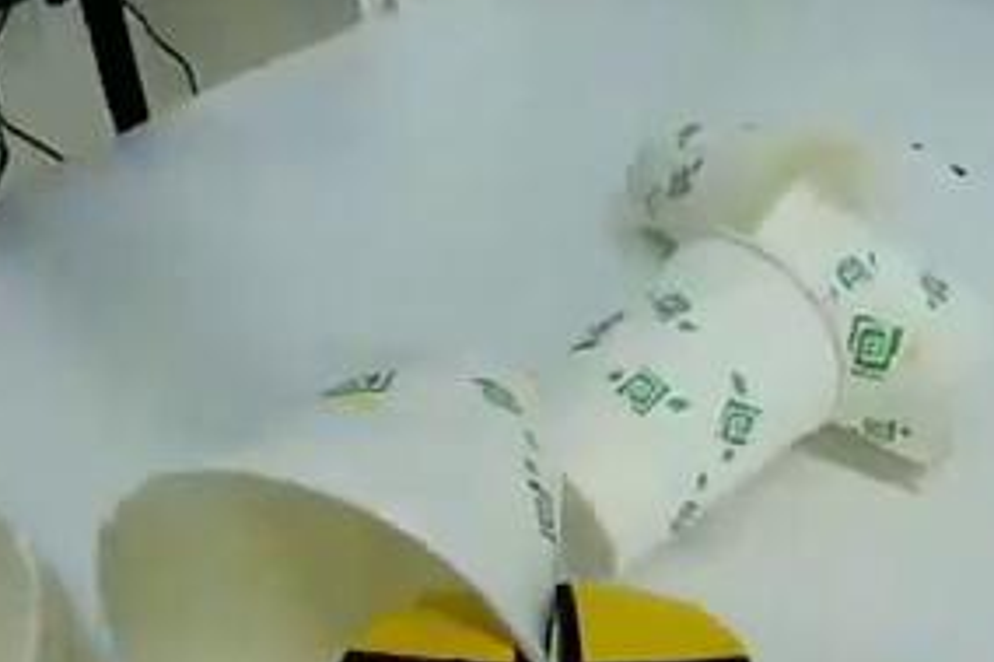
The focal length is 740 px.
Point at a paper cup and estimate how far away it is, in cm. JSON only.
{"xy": [698, 383], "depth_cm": 18.0}
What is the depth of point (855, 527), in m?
0.199
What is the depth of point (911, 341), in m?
0.194
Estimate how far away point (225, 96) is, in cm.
52.2
